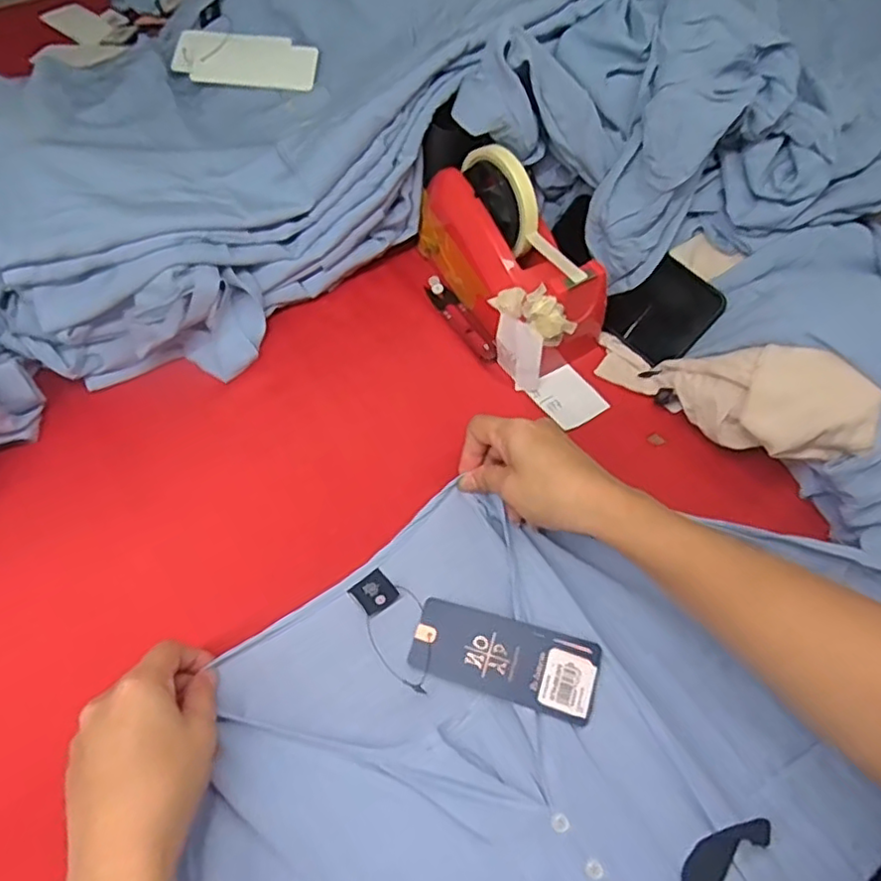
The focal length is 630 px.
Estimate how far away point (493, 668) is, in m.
0.407
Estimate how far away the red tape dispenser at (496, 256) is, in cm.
53.7
